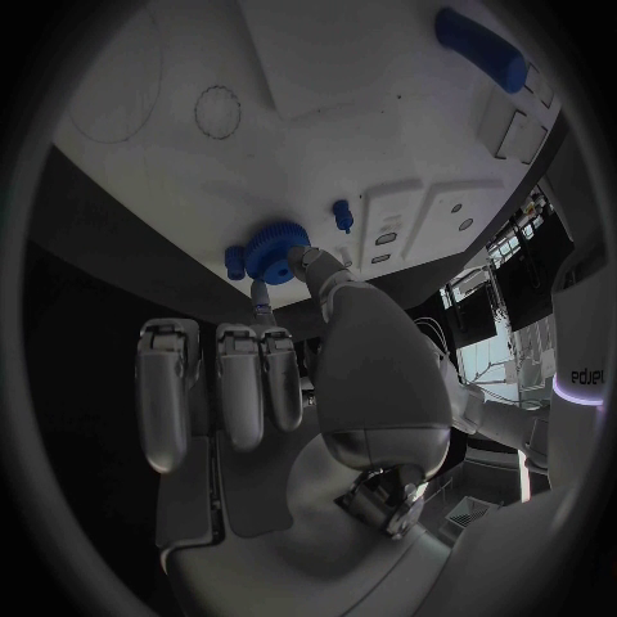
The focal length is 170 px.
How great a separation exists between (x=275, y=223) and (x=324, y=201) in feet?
0.135

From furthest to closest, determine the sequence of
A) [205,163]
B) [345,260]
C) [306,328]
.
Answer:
[306,328] > [345,260] > [205,163]

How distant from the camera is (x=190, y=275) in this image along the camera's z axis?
162 mm

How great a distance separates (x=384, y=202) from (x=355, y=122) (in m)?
0.062

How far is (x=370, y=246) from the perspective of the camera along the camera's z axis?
0.567 feet

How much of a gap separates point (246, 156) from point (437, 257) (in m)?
0.305

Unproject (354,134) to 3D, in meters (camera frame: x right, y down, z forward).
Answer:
(0.029, -0.081, 0.078)

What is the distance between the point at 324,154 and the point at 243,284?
155 millimetres

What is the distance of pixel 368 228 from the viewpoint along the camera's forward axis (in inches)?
5.76

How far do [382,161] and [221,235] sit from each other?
130 millimetres

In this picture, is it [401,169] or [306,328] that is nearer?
[401,169]

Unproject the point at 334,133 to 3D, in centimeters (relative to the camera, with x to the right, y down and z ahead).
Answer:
(1.7, -7.9, 7.7)

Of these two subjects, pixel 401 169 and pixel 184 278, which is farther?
pixel 184 278

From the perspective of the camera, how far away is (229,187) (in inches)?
3.68

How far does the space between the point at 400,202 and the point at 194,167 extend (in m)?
0.151

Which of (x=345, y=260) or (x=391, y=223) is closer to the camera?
(x=391, y=223)

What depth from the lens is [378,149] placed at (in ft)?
0.286

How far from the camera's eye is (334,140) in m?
0.081

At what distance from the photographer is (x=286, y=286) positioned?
0.767 ft

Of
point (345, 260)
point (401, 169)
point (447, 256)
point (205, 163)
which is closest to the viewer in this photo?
point (205, 163)

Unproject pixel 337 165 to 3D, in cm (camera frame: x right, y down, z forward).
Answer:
(2.1, -7.4, 9.6)

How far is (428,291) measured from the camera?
444 mm

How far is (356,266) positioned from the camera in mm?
221
